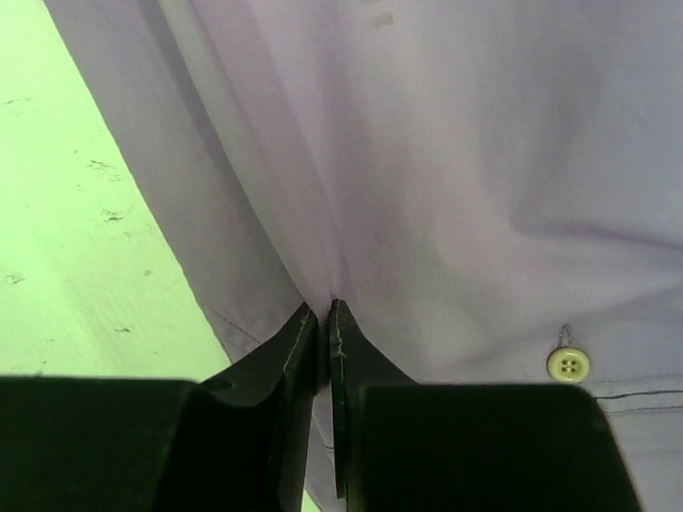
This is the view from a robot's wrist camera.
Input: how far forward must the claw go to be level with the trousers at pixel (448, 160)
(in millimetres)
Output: 40 mm
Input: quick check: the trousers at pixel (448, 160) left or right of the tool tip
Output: Right
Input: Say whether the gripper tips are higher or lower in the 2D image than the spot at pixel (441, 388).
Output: Higher
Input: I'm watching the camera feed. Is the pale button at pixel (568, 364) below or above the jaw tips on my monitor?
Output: Below
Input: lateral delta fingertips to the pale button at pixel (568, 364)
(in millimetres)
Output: Right: 91 mm
